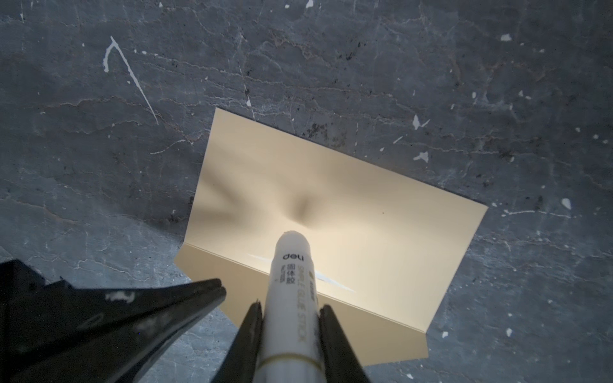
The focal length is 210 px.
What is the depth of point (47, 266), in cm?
20.1
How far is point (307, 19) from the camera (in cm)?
15.6
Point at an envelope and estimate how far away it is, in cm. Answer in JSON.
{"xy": [388, 230], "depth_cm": 17.2}
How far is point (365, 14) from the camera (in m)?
0.152
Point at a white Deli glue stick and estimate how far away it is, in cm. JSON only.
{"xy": [290, 359], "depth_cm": 6.8}
